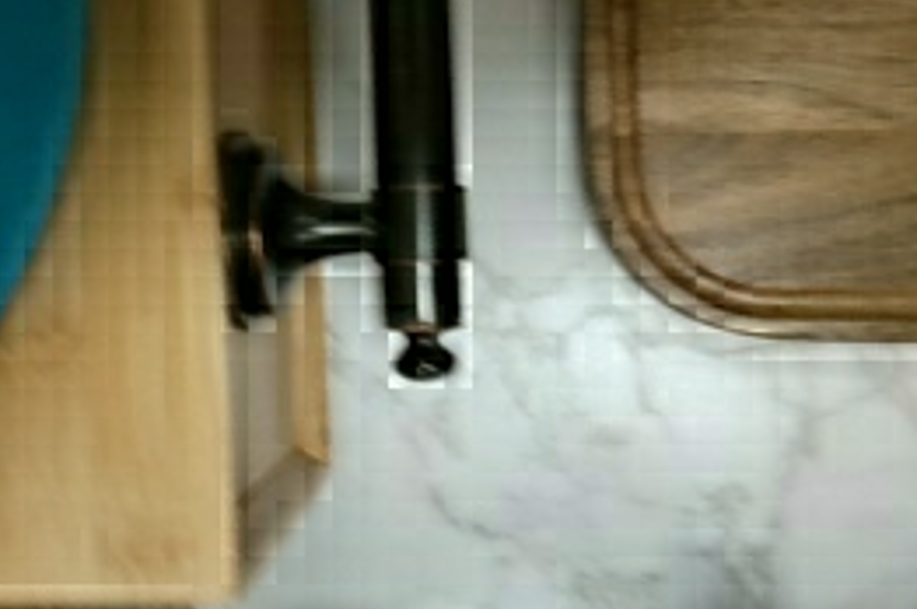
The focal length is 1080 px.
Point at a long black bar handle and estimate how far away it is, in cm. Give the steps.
Location: (421, 194)
Edges: (377, 117), (454, 116)
Span in pixels = sqrt((454 - 377)^2 + (117 - 116)^2) = 77 px
True span: about 1.9 cm
Depth = focal length * true span / span in pixels = 1080 * 1.9 / 77 = 26.6 cm
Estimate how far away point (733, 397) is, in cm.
35.3
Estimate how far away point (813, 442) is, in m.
0.351
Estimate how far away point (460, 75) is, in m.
0.358
